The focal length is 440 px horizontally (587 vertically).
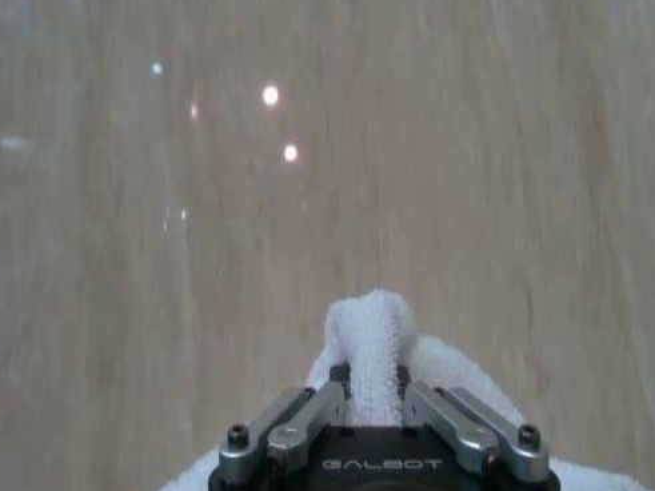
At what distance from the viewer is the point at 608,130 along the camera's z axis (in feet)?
0.94

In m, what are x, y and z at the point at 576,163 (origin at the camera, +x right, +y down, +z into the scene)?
(0.171, -0.042, 0.287)

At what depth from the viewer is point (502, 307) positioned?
11.00 inches

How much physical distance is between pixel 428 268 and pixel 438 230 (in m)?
0.02

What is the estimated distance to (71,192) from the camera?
0.29m

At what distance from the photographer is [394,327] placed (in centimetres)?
19.7

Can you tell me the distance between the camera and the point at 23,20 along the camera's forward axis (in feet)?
0.99

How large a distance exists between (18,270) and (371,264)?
230mm

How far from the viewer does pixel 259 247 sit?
11.26 inches

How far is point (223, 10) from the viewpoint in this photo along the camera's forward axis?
0.30 meters

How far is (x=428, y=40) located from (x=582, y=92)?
0.11 m

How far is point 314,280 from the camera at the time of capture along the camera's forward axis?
0.28 metres

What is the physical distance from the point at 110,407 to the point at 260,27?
8.34 inches

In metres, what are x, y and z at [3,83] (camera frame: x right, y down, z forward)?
(-0.219, -0.082, 0.298)

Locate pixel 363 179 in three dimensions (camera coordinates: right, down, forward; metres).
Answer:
(0.025, -0.033, 0.289)

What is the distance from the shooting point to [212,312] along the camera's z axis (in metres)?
0.28

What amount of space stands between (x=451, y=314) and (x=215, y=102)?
0.626 feet

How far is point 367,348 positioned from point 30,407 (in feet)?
0.74
